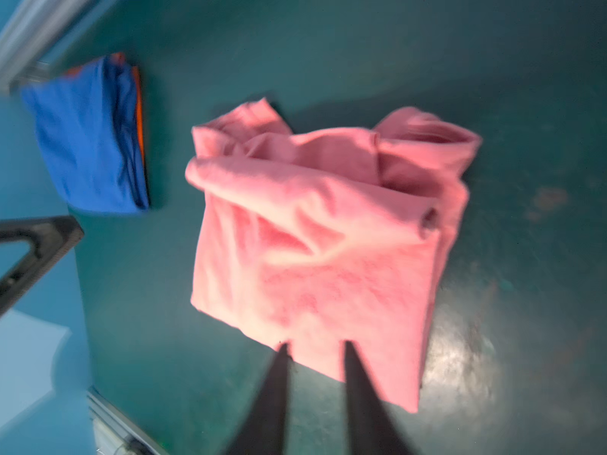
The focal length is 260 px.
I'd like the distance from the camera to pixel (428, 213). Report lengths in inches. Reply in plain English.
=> The depth of pixel (428, 213) is 5.6 inches.
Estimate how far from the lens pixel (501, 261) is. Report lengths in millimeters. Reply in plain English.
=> The range from the camera to pixel (501, 261) is 169 millimeters.
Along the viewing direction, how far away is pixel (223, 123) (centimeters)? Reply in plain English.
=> The depth of pixel (223, 123) is 27.1 centimeters.
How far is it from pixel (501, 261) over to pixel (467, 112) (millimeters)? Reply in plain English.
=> The Euclidean distance from pixel (501, 261) to pixel (467, 112) measures 97 millimeters.
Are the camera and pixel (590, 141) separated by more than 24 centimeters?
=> no
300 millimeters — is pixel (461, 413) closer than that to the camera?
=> yes
